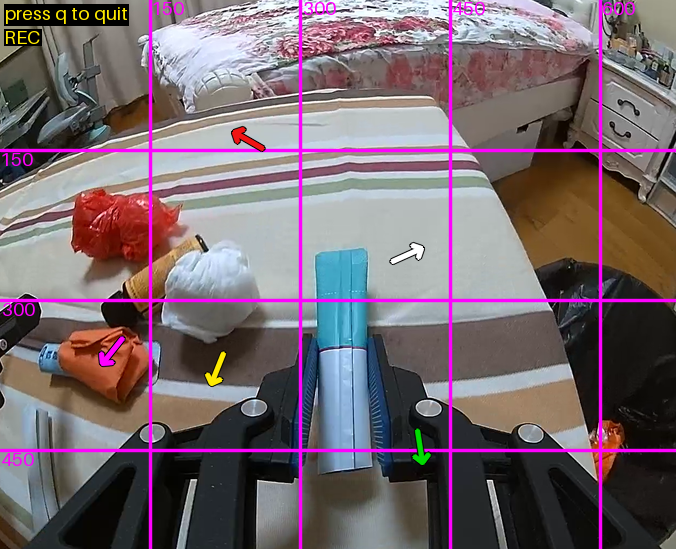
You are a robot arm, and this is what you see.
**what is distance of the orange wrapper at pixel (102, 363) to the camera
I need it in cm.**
I'd estimate 12.9 centimeters.

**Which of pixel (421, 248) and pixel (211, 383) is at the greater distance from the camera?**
It would be pixel (421, 248).

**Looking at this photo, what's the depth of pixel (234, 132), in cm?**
28.1 centimeters.

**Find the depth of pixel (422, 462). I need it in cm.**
Its depth is about 6.3 centimeters.

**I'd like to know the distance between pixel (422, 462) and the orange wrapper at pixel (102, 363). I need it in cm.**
I get 14.9 centimeters.

